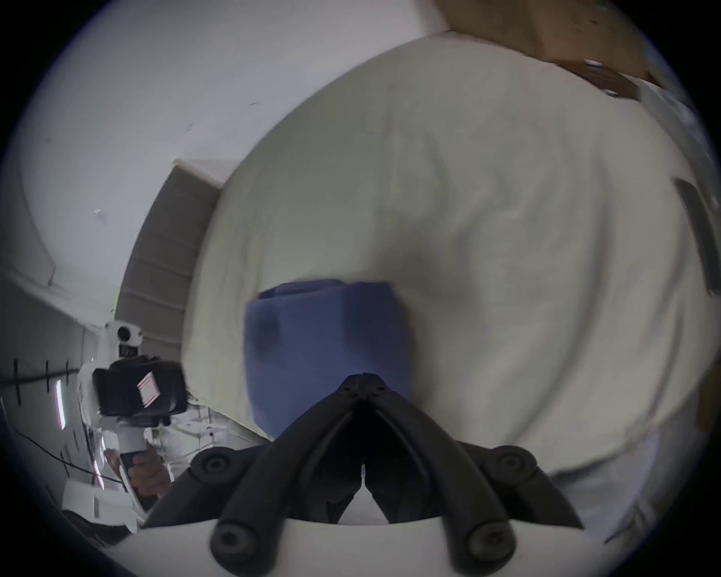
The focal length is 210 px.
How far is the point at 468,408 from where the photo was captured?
0.145 meters

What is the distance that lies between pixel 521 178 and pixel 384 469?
273 mm

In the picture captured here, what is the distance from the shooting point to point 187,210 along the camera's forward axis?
860 millimetres

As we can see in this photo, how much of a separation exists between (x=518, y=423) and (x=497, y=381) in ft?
0.138

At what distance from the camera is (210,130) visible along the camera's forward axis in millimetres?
729

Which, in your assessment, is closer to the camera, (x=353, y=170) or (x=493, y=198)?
(x=493, y=198)

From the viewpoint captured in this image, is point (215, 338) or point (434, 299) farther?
point (215, 338)

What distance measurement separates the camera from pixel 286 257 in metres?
0.347

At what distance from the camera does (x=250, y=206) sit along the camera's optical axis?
0.557 metres

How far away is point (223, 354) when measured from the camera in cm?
40.3

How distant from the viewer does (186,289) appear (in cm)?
81.0

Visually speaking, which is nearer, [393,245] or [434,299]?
[434,299]

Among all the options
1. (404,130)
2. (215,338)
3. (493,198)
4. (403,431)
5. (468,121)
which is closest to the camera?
(403,431)

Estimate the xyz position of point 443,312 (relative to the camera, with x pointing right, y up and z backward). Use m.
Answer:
(0.075, -0.021, -0.183)

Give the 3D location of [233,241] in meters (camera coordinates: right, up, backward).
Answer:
(-0.372, 0.139, -0.546)

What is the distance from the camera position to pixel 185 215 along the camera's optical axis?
33.31 inches

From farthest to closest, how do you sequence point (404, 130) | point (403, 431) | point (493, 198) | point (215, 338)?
point (215, 338) > point (404, 130) > point (493, 198) > point (403, 431)

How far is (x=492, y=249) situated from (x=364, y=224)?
0.518 ft

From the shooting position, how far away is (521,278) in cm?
15.0

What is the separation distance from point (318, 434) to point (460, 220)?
8.51 inches

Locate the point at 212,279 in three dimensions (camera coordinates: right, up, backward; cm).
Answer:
(-47.8, 3.0, -58.4)

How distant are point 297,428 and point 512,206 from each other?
243mm

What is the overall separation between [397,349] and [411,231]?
127 mm
